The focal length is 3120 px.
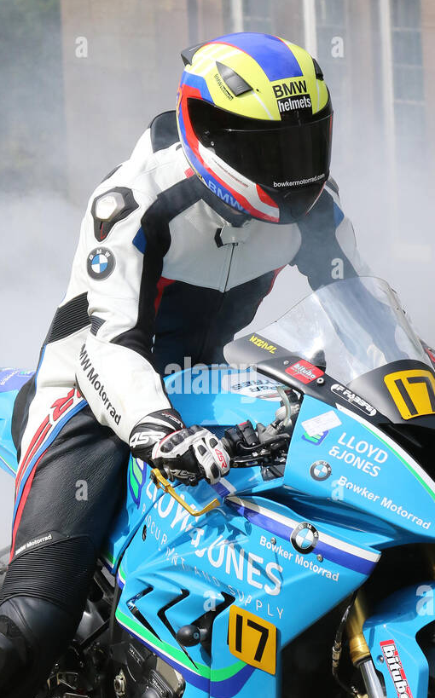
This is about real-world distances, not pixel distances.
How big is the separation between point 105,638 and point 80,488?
49 centimetres

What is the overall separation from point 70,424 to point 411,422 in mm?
1655

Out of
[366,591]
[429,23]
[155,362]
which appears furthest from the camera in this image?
[429,23]

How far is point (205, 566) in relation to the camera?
712 centimetres

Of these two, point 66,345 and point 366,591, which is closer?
point 366,591

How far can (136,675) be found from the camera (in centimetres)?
770

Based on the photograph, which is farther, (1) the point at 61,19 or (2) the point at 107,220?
(1) the point at 61,19

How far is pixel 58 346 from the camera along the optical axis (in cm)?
842

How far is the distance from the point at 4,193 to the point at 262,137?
1459 cm

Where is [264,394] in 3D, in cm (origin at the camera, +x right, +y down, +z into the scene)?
(11, 10, 716)

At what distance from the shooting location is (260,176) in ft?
23.9

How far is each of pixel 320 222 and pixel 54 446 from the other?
97cm

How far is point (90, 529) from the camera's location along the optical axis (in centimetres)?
783

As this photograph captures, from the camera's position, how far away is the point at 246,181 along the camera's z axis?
23.9 feet

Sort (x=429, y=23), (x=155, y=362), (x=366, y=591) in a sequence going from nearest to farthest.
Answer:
(x=366, y=591) < (x=155, y=362) < (x=429, y=23)

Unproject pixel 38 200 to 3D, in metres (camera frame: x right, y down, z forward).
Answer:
(-1.15, -0.95, 20.01)

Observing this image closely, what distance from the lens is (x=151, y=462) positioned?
271 inches

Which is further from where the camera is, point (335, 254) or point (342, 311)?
point (335, 254)

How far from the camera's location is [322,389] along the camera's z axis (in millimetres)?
6813

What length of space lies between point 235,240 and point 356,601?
1351 millimetres

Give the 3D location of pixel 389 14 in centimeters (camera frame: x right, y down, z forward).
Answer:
(113, -221, 2056)

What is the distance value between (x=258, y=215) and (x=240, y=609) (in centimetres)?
99

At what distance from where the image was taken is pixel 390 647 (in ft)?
21.8
